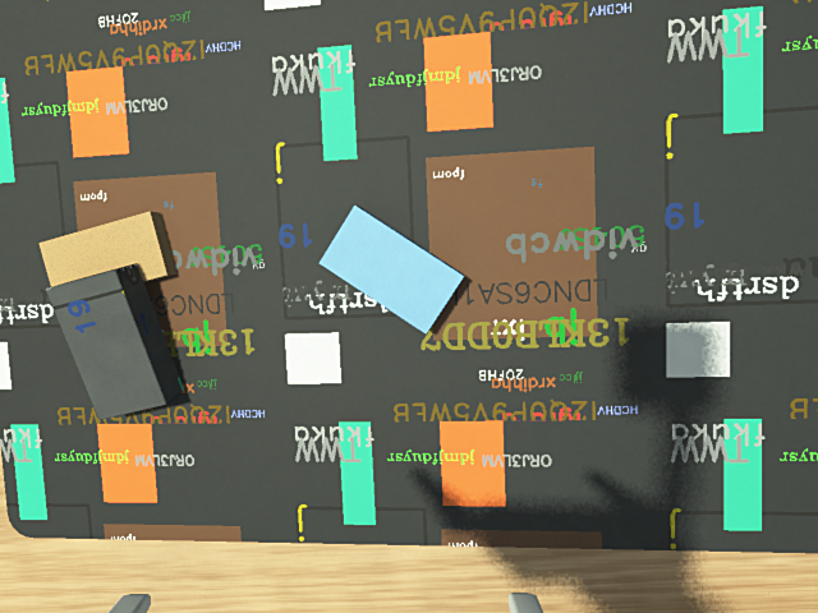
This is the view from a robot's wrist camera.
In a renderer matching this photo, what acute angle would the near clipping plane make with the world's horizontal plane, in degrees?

9

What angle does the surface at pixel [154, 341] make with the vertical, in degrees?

0

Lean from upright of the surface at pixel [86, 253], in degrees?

90

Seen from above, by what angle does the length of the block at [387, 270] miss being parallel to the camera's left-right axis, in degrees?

33

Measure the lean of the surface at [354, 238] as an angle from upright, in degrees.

90

